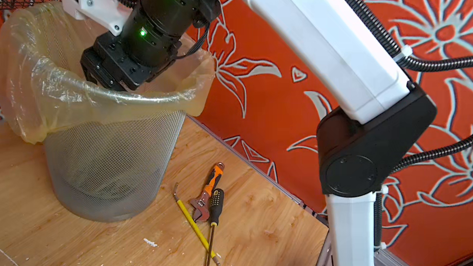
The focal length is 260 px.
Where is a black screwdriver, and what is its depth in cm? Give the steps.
Location: (218, 194)
Edge pixels: (211, 258), (218, 188)
Span in the image = sqrt((218 - 211)**2 + (258 - 188)**2) = 70 px
True span ~ 15.5 cm
Depth = focal length * true span / span in the image = 260 * 15.5 / 70 = 57.6 cm
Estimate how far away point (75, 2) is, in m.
0.312
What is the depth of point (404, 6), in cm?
50.9
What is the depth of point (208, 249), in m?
0.523
